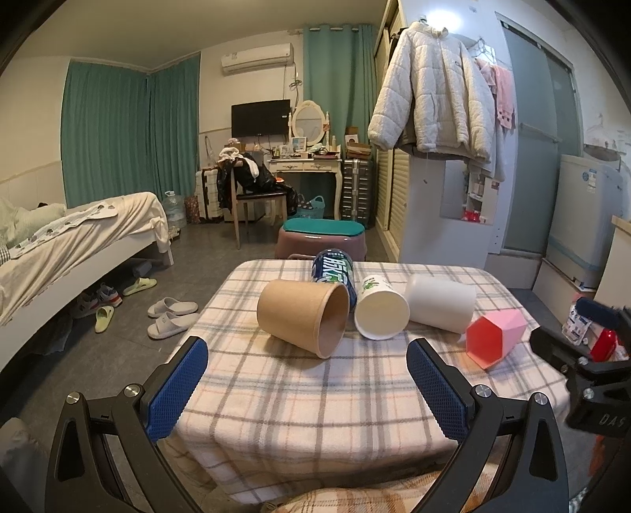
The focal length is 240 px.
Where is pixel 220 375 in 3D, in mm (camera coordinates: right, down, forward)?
(-99, 121, 251)

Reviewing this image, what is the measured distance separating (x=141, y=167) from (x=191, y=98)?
122.9cm

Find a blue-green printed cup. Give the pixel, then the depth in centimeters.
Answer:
(333, 266), 35.5 centimeters

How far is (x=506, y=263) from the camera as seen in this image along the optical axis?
1.255 metres

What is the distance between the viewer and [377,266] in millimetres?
496

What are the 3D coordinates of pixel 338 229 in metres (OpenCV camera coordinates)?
(0.120, -0.149, 0.881)

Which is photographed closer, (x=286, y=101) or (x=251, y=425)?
(x=251, y=425)

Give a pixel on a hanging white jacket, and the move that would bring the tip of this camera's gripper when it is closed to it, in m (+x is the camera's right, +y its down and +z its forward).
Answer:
[433, 92], offset (0.580, -0.844, 0.639)

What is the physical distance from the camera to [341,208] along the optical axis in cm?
243.9

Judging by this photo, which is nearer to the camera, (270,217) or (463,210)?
(463,210)

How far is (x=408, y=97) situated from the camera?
2.678 feet

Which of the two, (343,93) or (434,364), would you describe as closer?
(434,364)

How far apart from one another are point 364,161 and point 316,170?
48.9 cm

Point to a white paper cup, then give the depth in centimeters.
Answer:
[380, 310], 29.2 centimeters

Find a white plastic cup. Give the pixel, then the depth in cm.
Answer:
[439, 301], 28.9 cm

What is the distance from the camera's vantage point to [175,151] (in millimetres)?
2813

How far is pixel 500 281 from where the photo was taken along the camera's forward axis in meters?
1.322

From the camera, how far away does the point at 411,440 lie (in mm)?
170

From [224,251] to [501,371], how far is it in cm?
198.2

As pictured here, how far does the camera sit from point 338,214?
8.002ft

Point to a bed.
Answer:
(75, 244)

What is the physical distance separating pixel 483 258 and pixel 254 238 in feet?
6.221

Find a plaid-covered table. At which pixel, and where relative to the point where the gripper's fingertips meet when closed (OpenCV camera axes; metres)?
(300, 398), offset (-0.006, 0.097, 0.096)
